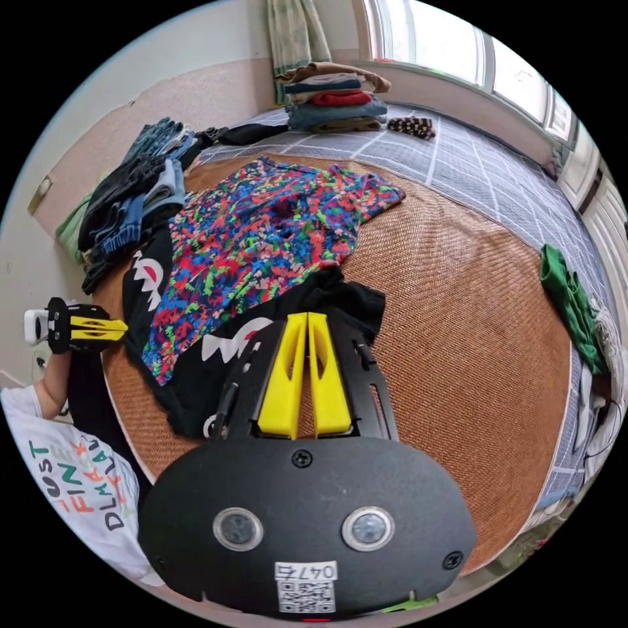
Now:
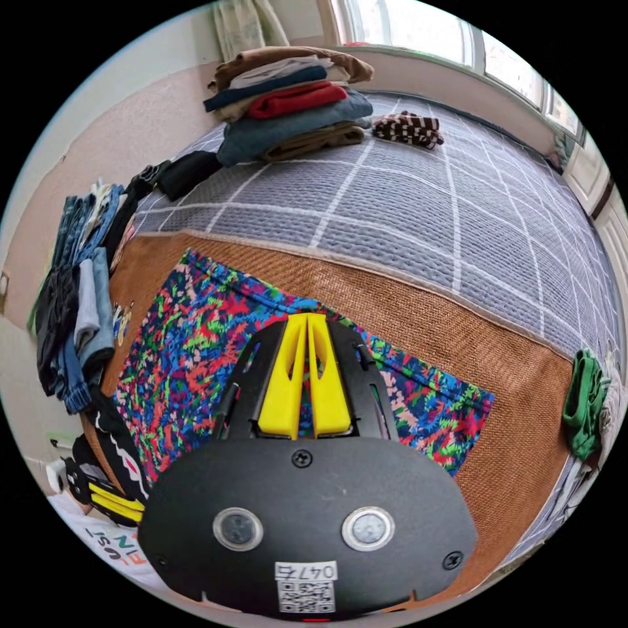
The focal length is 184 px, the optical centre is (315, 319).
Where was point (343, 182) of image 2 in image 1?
[362, 144]
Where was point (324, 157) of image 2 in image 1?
[350, 133]
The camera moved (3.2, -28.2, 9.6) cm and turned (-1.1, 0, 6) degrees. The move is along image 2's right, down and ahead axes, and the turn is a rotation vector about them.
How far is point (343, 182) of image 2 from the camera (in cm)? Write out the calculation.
Match in image 1: (362, 144)
Lens distortion: too large to triangulate
Depth ~ 28.6 cm
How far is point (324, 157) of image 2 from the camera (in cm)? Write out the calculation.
Match in image 1: (350, 133)
Lens distortion: too large to triangulate
Depth ~ 32.4 cm
